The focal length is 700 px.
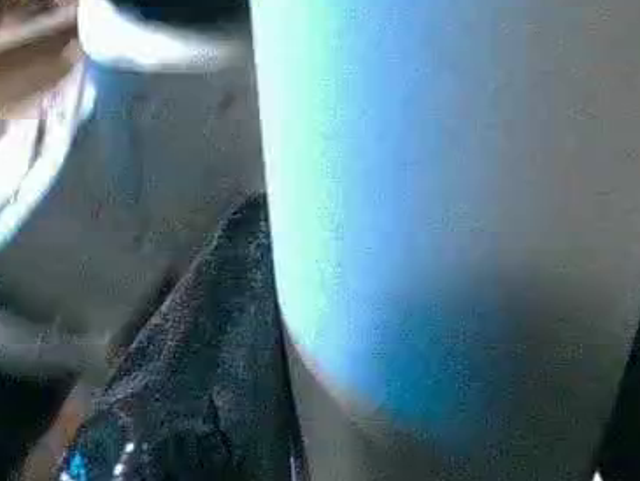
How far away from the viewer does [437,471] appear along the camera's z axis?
82mm

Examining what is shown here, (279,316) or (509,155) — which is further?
(279,316)

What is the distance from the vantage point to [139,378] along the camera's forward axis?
73 mm

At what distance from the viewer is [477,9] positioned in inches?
2.07

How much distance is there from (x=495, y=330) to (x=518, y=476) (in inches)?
0.91

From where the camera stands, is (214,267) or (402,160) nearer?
(402,160)

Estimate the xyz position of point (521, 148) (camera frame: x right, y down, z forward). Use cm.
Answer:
(1.8, -0.8, 5.9)

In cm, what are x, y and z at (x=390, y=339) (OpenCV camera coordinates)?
(0.7, 1.0, 7.4)

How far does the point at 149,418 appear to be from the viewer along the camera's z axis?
6.8 centimetres

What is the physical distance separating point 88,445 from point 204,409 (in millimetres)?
11

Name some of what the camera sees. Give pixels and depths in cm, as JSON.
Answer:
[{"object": "leg", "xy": [491, 18], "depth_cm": 5.3}]

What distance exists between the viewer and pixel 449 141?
5.9 centimetres

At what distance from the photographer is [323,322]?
3.04 inches

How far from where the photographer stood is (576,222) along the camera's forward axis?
2.51 inches

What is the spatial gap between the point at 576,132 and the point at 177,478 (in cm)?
4.8

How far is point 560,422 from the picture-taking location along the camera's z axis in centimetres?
7.9

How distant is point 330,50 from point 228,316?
0.03 m
